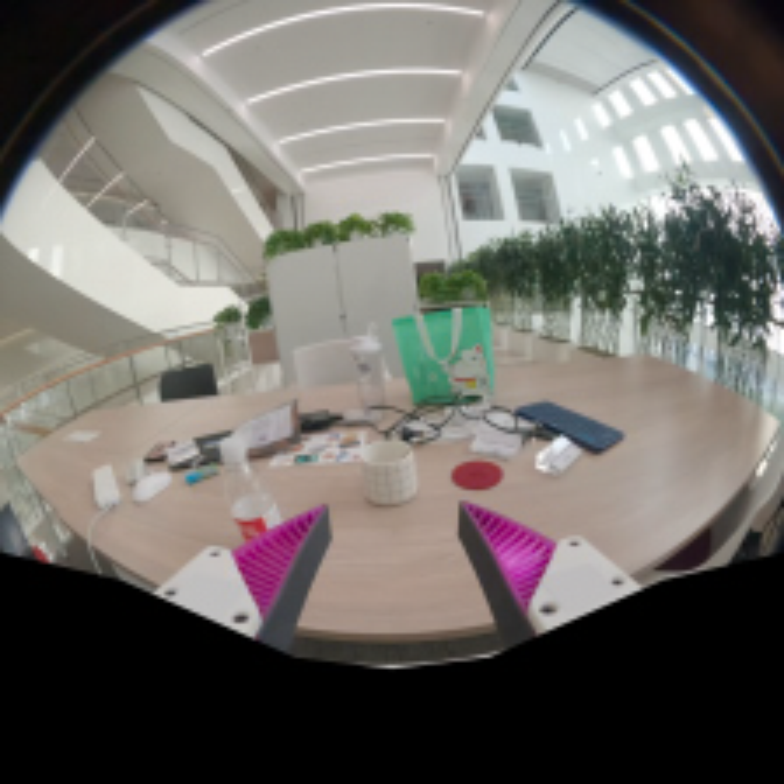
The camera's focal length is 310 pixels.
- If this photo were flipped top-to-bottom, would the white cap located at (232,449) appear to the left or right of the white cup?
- Left
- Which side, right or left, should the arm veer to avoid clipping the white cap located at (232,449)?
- Right
